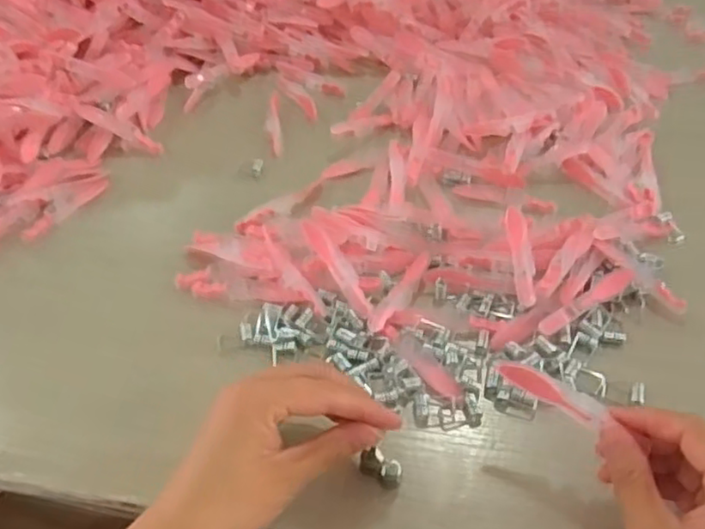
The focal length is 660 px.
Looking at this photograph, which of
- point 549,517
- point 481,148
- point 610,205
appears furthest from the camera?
point 481,148

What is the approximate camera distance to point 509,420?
0.374 meters

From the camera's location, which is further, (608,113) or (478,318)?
(608,113)

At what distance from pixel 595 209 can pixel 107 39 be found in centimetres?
44.7

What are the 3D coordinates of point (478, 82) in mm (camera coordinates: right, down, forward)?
(111, -160, 577)

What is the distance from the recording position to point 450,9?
664mm

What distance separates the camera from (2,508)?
1107 mm

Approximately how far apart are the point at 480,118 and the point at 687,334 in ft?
0.772

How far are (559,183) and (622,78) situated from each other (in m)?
0.166

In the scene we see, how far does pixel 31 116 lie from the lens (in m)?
0.539

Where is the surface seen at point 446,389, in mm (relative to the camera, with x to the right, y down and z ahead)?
(55, 73, 383)

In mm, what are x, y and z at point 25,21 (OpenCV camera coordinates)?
(-278, -206, 565)

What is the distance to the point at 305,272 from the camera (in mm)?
438

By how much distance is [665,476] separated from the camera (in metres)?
0.323

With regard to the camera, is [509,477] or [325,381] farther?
[509,477]

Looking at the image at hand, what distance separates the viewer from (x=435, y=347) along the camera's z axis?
401 mm

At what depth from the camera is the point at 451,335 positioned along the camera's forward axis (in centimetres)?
41.1

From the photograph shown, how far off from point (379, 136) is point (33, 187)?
0.277 m

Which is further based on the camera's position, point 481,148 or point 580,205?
point 481,148

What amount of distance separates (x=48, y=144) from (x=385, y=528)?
41.0 cm

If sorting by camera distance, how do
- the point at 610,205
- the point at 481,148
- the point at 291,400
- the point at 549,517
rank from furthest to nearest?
the point at 481,148 > the point at 610,205 > the point at 549,517 > the point at 291,400

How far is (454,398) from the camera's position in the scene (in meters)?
0.380

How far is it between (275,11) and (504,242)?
1.172 feet
